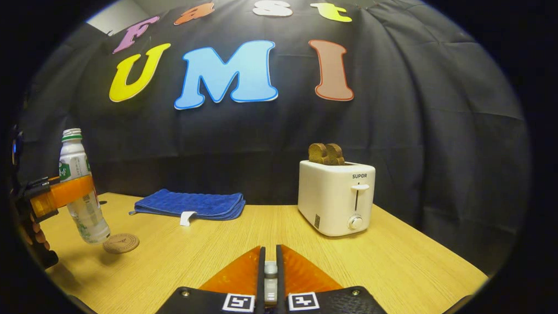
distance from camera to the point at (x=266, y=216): 43.9 cm
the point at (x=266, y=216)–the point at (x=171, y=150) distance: 39.6 cm
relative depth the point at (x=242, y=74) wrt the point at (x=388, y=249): 28.5 cm
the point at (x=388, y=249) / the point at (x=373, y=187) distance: 14.5 cm
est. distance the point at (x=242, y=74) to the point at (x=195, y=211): 50.0 cm
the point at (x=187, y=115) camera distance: 49.6 cm
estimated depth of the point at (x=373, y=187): 31.2 cm
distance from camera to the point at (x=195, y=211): 39.8 cm
